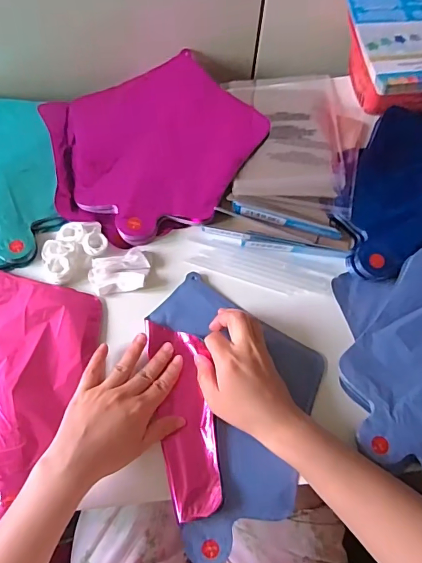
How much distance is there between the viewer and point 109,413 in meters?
0.356

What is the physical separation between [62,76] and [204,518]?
0.637 m

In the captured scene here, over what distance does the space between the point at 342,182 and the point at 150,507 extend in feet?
1.430

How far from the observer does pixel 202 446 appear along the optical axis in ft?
1.274

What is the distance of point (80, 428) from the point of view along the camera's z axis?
1.130ft

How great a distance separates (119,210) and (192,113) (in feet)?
0.541

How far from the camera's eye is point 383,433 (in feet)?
1.282

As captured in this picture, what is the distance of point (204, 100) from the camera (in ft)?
1.835

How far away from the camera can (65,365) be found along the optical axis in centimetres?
41.2

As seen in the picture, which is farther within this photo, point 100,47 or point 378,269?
point 100,47

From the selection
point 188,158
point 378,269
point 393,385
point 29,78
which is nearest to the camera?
point 393,385

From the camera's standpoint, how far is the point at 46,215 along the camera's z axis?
1.610ft

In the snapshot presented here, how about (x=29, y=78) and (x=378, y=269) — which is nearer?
(x=378, y=269)

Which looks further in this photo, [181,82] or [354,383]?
[181,82]

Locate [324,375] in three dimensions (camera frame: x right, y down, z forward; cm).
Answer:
(11.4, 9.8, 42.7)

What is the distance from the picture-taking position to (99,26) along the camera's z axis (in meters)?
0.657

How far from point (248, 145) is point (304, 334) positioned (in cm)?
24.0

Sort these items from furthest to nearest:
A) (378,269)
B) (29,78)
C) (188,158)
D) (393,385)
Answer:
(29,78) > (188,158) > (378,269) > (393,385)

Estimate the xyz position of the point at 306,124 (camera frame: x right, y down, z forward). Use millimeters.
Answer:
(114, -187, 555)

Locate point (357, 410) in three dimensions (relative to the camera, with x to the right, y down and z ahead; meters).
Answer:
(0.141, 0.128, 0.408)

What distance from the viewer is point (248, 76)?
674 mm

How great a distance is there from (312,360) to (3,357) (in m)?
0.316

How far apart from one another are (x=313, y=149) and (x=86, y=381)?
0.373 m
